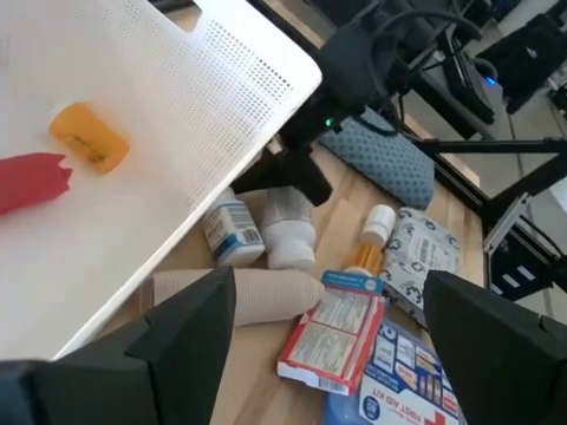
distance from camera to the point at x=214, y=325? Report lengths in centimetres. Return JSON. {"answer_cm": 8.6}
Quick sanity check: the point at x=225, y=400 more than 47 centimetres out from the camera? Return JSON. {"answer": false}
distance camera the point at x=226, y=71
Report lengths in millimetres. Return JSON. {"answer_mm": 314}
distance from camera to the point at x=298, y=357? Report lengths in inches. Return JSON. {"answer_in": 14.6}
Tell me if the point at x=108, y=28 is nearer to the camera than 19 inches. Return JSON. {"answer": true}
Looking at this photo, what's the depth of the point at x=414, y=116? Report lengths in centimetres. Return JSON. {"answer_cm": 89.9}
